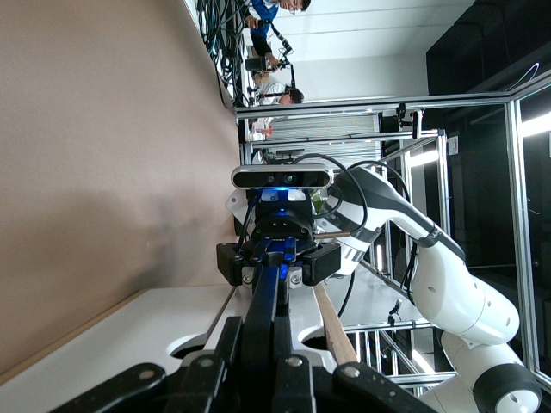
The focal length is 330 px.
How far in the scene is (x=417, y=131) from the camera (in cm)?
144.8

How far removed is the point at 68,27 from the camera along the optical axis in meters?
0.290

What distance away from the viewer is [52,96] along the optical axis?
0.869ft

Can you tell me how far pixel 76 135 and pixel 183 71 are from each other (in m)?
0.427

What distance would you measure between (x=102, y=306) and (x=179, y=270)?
23.8 cm

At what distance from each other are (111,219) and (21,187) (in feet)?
0.399

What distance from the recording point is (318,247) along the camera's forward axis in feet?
1.147

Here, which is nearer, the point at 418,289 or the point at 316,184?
the point at 316,184

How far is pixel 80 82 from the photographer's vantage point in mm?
304

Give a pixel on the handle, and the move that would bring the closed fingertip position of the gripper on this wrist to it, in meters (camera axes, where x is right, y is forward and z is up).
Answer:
[275, 296], offset (0.009, 0.019, 0.015)

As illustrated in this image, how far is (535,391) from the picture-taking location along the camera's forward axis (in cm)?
48.1

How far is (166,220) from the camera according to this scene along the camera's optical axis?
1.675ft

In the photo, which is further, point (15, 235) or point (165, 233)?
point (165, 233)

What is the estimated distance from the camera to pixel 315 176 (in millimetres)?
352

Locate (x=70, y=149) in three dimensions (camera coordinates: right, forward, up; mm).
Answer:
(-178, 284, 52)

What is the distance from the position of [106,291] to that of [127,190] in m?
0.120

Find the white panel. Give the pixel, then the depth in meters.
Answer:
(163, 330), 0.271 meters

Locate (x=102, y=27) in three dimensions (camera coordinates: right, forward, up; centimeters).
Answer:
(-18.6, 35.1, 19.5)
